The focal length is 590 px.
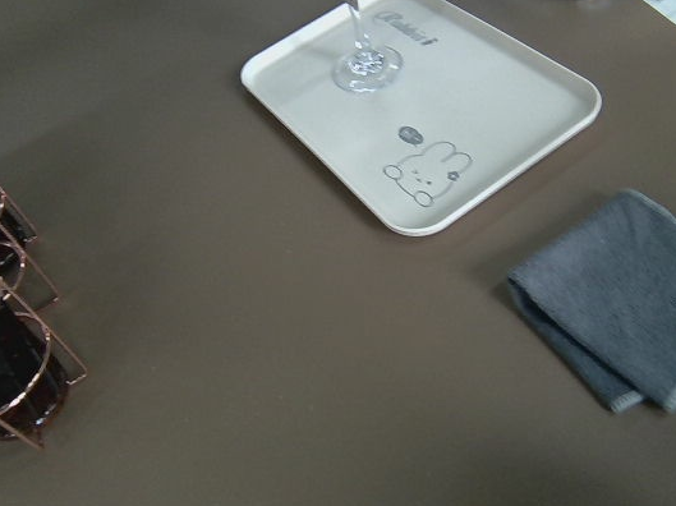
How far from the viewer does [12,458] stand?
1.400 feet

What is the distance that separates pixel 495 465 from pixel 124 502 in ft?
0.779

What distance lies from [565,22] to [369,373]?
402 millimetres

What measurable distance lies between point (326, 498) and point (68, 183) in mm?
410

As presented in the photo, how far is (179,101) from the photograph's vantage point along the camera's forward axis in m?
0.631

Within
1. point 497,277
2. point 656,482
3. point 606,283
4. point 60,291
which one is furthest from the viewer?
point 60,291

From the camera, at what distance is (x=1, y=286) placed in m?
0.378

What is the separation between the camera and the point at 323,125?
0.557 metres

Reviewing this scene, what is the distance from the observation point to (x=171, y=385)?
0.432 m

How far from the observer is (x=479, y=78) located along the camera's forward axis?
0.548 metres

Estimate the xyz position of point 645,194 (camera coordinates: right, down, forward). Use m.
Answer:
(0.231, -0.044, 0.433)

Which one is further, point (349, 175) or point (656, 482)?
point (349, 175)

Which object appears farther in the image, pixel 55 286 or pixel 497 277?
pixel 55 286

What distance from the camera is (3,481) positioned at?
41.8 centimetres

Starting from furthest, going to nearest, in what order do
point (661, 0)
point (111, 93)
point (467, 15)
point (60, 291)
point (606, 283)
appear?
1. point (661, 0)
2. point (111, 93)
3. point (467, 15)
4. point (60, 291)
5. point (606, 283)

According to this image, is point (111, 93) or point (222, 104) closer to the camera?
point (222, 104)

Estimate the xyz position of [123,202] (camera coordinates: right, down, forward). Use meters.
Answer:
(-0.199, -0.047, 0.558)

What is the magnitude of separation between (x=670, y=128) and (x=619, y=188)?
0.077 meters

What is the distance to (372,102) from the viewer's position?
56.1 centimetres

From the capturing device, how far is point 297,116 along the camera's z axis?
0.573 metres

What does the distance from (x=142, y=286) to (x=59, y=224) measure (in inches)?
5.17

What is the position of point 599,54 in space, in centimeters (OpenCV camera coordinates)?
(24.0, -18.2, 53.1)

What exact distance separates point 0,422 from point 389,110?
0.393 metres
